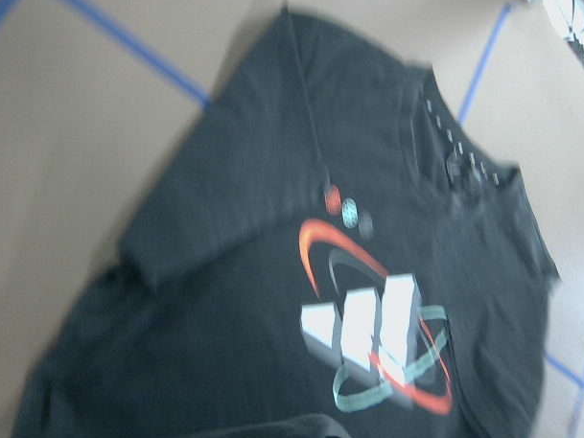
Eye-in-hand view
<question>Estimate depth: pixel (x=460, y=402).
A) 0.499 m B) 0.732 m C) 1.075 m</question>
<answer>A</answer>
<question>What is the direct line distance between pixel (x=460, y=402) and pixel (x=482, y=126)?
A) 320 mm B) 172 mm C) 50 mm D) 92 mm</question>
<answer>A</answer>
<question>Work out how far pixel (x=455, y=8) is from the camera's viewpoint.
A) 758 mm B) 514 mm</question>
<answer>B</answer>
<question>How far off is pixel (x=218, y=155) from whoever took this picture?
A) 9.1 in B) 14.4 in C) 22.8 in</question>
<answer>B</answer>
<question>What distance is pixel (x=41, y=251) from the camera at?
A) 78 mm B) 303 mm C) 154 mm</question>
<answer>B</answer>
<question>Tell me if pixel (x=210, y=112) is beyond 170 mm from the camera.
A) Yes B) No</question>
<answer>A</answer>
